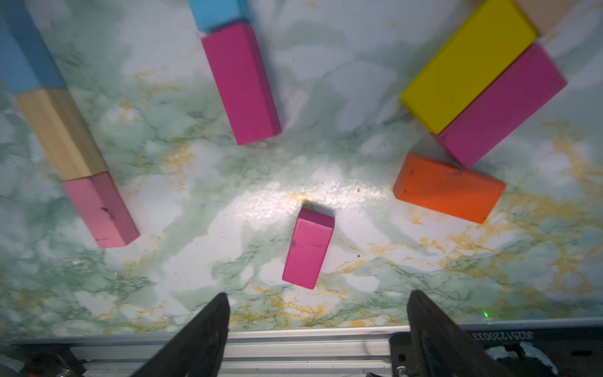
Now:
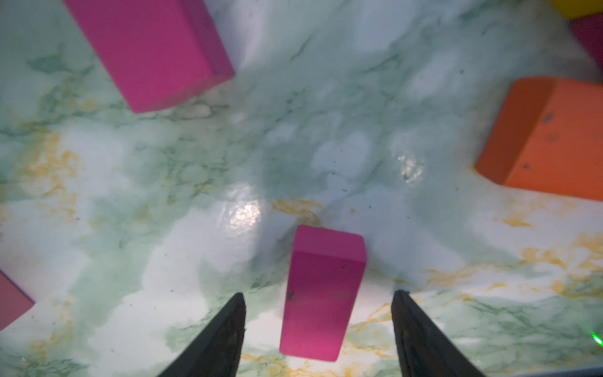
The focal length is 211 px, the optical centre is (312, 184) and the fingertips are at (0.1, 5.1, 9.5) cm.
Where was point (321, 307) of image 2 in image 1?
[308, 253]
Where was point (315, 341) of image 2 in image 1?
[303, 274]
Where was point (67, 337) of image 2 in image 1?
[150, 261]
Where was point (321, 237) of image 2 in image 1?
[312, 215]
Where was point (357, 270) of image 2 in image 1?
[329, 234]
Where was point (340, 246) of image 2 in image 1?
[321, 220]
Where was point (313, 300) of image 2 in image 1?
[304, 248]
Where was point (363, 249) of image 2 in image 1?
[333, 224]
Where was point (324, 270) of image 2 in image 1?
[311, 231]
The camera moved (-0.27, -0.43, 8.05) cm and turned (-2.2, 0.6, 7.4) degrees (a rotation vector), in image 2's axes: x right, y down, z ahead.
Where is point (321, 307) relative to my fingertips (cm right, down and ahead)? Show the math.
Match in image 1: (308, 253)
Lens distortion: small
Without the rotation = (308, 253) rotated by (2.2, -0.6, -7.4) degrees = (314, 244)
Disparity in y = 244 - 307 = -63 px
Pixels from centre = 244 - 184 = 60 px
Depth = (focal length * move down - pixels from centre * move ahead) / disparity = (211 * (-0.43) - 60 * 8.05) / (-63) = (-90.73 - 483) / (-63) = -573.73 / (-63) = 9.1 cm
Right of the camera: about 0.4 cm
Down from the camera: about 4.9 cm
Offset = (right, down, depth) - fingertips = (0.4, 4.9, 9.1) - (0.1, 5.1, 9.5) = (0.3, -0.2, -0.4) cm
Would the fingertips close on that exact spot? yes
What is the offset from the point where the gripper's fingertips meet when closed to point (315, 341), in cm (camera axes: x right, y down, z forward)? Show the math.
Match in image 1: (303, 274)
Lens distortion: small
Without the rotation = (303, 274) rotated by (2.2, -0.6, -7.4) degrees = (312, 265)
Disparity in y = 265 - 341 = -76 px
Pixels from centre = 265 - 184 = 81 px
Depth = (focal length * move down - pixels from centre * move ahead) / disparity = (211 * (-0.43) - 81 * 8.05) / (-76) = (-90.73 - 652.05) / (-76) = -742.78 / (-76) = 9.8 cm
Right of the camera: about 0.1 cm
Down from the camera: about 6.8 cm
Offset = (right, down, depth) - fingertips = (0.1, 6.8, 9.8) - (0.1, 5.1, 9.5) = (0.0, 1.7, 0.3) cm
Would the fingertips close on that exact spot? maybe
